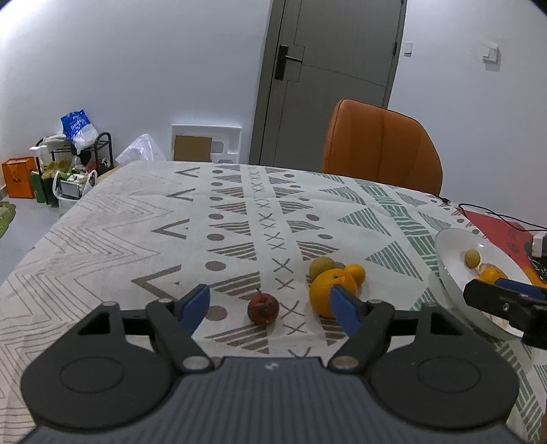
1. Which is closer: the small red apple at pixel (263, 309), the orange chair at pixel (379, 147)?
The small red apple
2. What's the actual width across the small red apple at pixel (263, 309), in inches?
1.0 in
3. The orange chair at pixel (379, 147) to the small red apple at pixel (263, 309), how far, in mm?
737 mm
